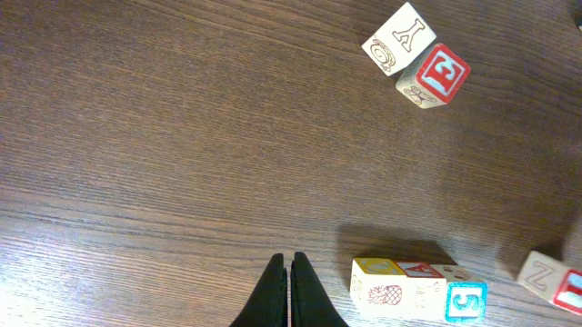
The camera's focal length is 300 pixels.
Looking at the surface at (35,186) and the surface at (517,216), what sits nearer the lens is the surface at (35,186).
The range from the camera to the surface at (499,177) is 23.7 centimeters.
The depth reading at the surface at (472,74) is 22.8 centimeters.
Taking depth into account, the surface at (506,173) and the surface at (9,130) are 37.0 centimeters apart.
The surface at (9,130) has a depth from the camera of 20.1 centimeters.
